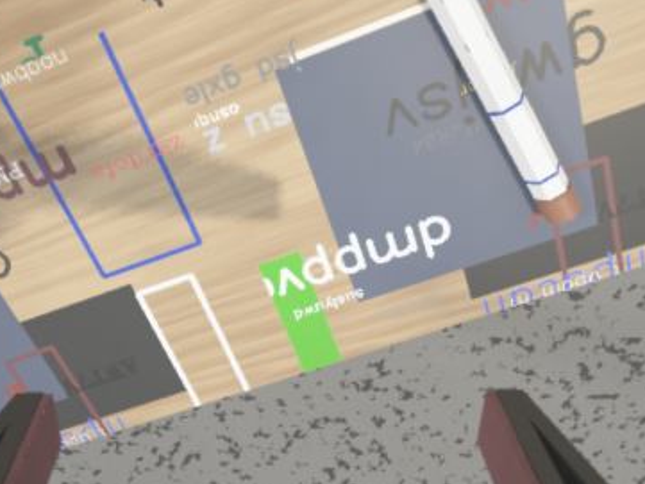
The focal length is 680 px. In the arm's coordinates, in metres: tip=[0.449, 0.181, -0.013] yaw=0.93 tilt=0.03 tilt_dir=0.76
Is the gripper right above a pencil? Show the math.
Pencil: pixel (486, 66)
Where the gripper would land: (259, 216)
Gap right in the image ≈ 0.052 m
Gap up in the image ≈ 0.039 m
Image right, in the arm's axes = (cos(yaw), sin(yaw)) = (cos(0.93), sin(0.93)) = (0.598, 0.802)
Image up, in the arm's axes = (-sin(yaw), cos(yaw)) = (-0.802, 0.598)
Move = gap right × image right + gap up × image up = 0.052 × (0.598, 0.802) + 0.039 × (-0.802, 0.598) = (0.000, 0.065) m
New position = tip + move = (0.449, 0.181) + (0.000, 0.065) = (0.449, 0.246) m
Length of the move = √(0.000² + 0.065²) = 0.065 m
Lined up (within 0.02 m)? 0.065 ≥ 0.02, so no
